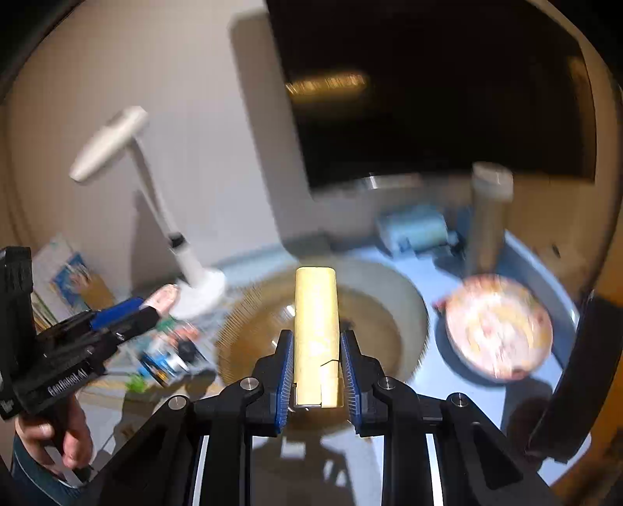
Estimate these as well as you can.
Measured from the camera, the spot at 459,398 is 2.6 inches away.
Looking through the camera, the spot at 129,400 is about 11.6 inches away.
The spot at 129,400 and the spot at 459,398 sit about 19.2 inches from each other.
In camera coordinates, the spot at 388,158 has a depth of 13.3 inches.
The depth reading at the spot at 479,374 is 8.8 inches.
